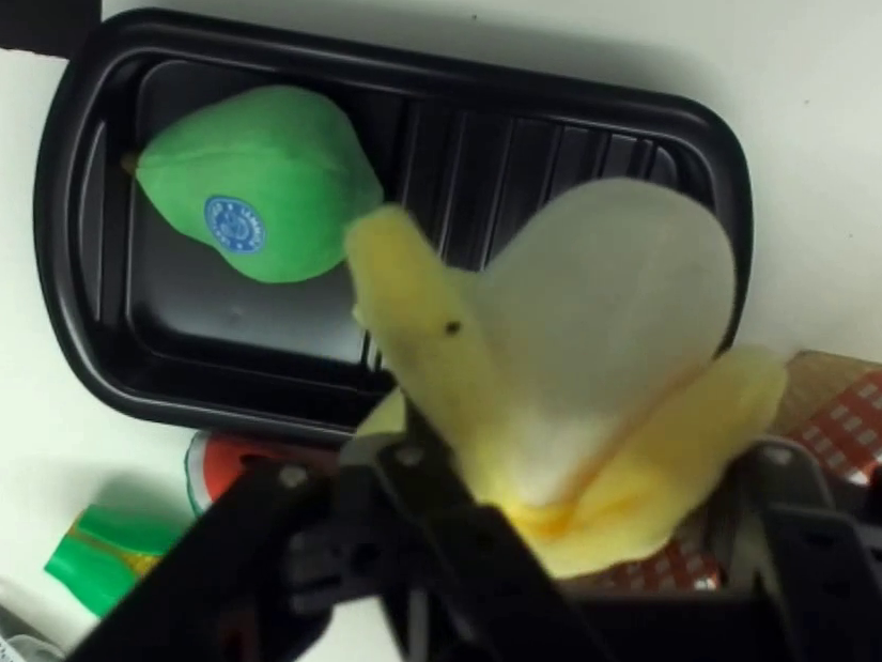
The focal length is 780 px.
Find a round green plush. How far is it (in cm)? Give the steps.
Position in the image: (256, 176)
Edges: (181, 231), (358, 143)
Size in the image = √((358 - 181)² + (231 - 143)²) = 198 px
Real size ≈ 6.8 cm
Depth = focal length × real size / size in the image = 780 × 6.8 / 198 = 26.8 cm
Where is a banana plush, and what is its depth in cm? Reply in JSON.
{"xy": [550, 351], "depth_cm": 14.4}
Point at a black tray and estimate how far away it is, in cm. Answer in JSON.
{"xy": [203, 348], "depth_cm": 33.0}
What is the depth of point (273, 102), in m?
0.26
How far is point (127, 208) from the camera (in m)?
0.31
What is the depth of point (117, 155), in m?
0.30
